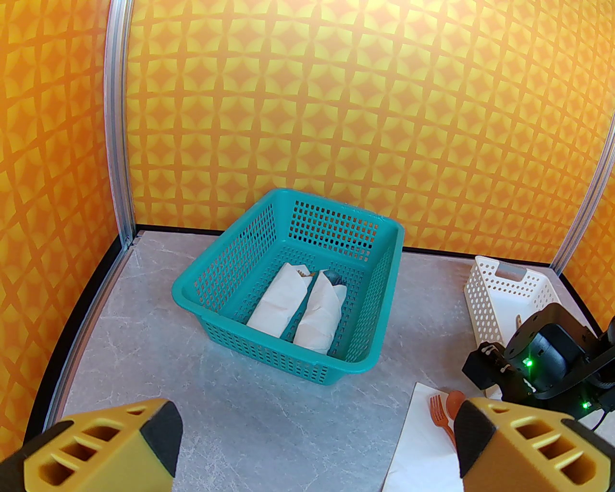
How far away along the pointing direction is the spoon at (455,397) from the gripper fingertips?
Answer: 7.4 in
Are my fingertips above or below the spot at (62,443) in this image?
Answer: above
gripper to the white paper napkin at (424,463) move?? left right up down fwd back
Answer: right 6.1 in, then down 11.8 in, then forward 4.1 in
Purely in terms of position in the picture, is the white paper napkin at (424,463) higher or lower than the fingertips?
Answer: lower
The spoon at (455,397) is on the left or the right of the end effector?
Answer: right
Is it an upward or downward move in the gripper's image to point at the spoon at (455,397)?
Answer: down
